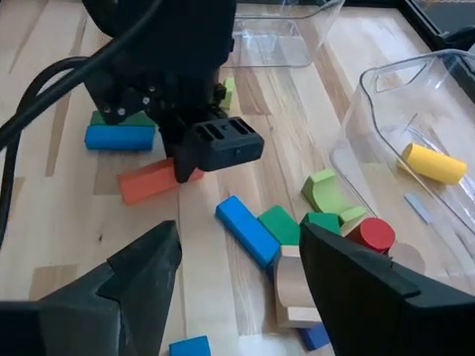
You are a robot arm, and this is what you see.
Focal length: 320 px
the orange block located at 147,181 L/R of the jaws:
left
the orange block located at 147,181 forward distance from tips along the approach axis (mm):
209
